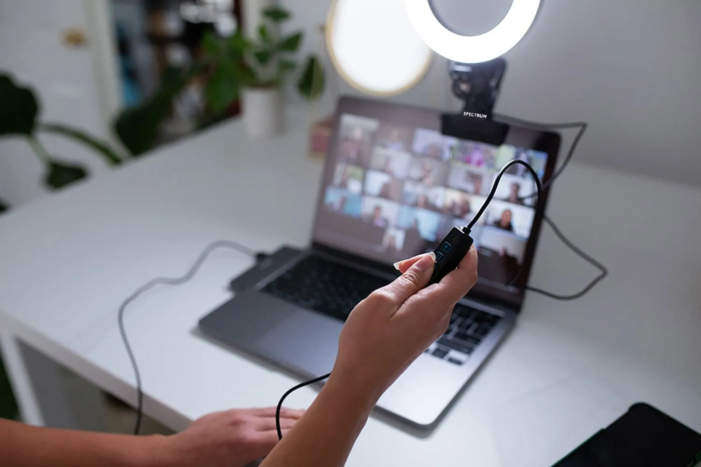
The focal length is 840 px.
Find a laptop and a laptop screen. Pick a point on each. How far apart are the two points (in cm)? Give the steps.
Laptop: at (389, 226), depth ≈ 107.5 cm
Laptop screen: at (426, 192), depth ≈ 105.3 cm
Offset across the image ≈ 6.2 cm
Depth offset = 107.5 − 105.3 = 2.2 cm
Straight-line distance = √(offset across the image² + depth offset²) = √(6.2² + 2.2²) = 6.6 cm
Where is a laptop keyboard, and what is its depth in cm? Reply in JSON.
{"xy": [360, 284], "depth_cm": 105.2}
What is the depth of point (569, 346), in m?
0.992
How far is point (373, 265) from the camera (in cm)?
108.5
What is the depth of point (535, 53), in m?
1.298
